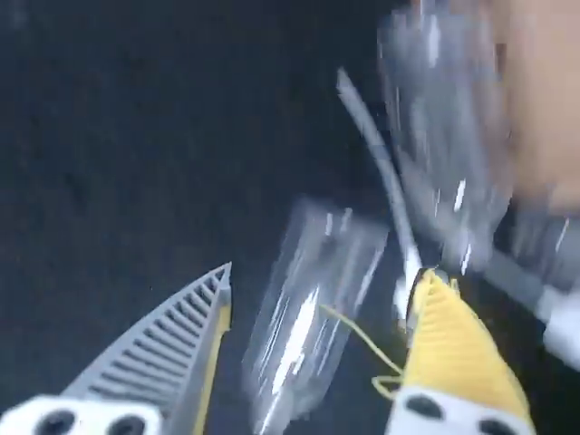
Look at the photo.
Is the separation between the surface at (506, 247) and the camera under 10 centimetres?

No

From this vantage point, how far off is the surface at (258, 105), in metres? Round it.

0.20

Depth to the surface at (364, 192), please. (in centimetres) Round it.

20

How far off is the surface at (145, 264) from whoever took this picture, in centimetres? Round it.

22

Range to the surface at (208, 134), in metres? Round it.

0.21

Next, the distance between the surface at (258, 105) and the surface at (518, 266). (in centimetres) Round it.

15

